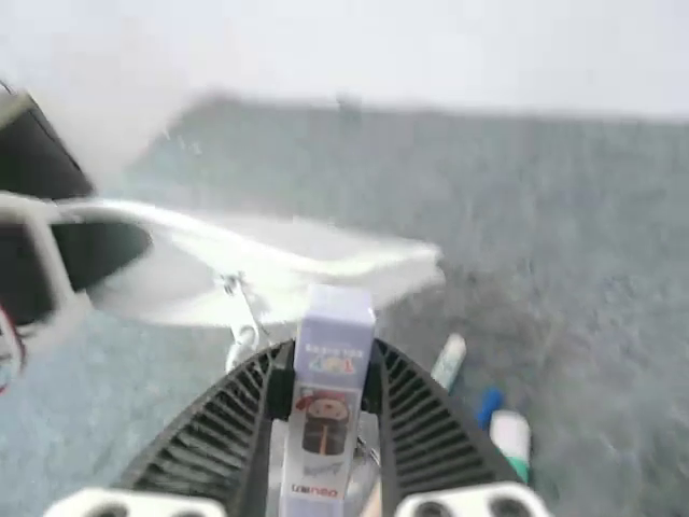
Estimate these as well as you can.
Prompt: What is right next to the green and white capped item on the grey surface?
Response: a small blue object

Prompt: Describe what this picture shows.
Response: A gripper with black ribbed fingers is over a grey surface, with a blurry white object on the left and a few pen-like items on the right.

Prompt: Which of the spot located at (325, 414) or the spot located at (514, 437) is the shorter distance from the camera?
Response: It's the spot located at (325, 414).

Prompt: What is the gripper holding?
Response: a slim printed box

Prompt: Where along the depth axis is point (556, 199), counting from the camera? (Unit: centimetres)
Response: The depth is 38.5 cm.

